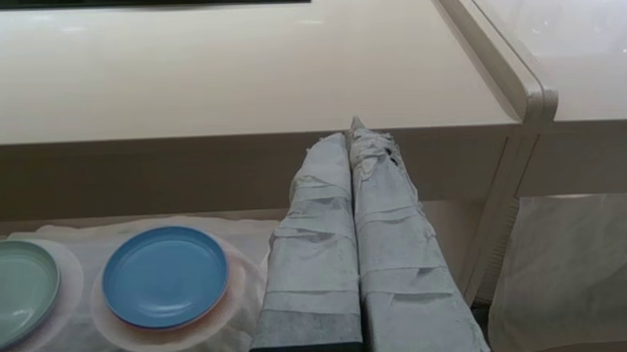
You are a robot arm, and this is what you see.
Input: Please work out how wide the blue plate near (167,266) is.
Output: 7.6 inches.
